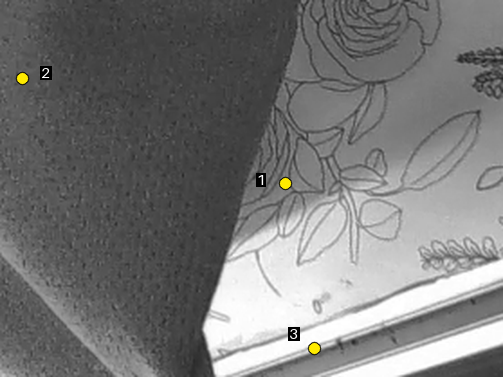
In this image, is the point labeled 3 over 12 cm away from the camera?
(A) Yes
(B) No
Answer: A
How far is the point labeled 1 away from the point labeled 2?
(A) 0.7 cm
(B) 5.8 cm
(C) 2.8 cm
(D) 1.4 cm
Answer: B
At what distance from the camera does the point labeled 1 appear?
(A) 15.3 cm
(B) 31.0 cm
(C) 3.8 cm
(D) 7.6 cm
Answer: A
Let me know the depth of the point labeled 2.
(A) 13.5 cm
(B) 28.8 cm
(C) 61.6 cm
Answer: A
